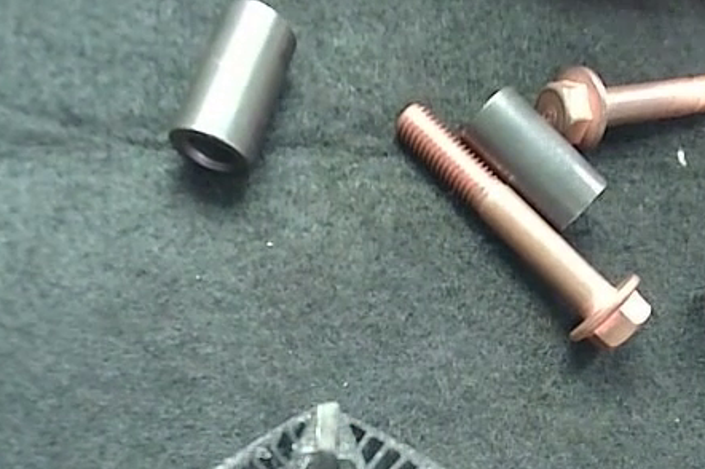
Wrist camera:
<question>How wide does the dark sleeve measure?</question>
<answer>18 millimetres</answer>
<question>What's the span of the dark sleeve along its longest direction?</question>
<answer>37 millimetres</answer>
<question>what is distance of the dark sleeve to the camera</question>
<answer>149 millimetres</answer>
<question>Range to the long copper bolt?</question>
<answer>164 millimetres</answer>
